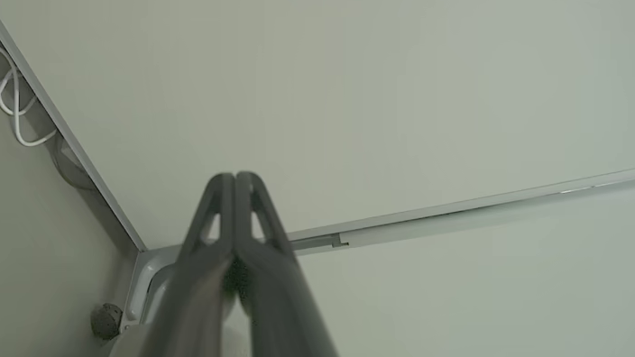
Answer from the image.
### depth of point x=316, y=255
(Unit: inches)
It's roughly 36.9 in from the lens.

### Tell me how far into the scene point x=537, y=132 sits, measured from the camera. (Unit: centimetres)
The camera is 79.3 cm from point x=537, y=132.

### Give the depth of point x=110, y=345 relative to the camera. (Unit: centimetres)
81.9 cm or so.

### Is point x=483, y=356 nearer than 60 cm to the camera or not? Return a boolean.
False

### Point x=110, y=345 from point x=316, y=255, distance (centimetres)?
The distance is about 44.4 cm.

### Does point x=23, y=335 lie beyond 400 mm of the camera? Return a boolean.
True

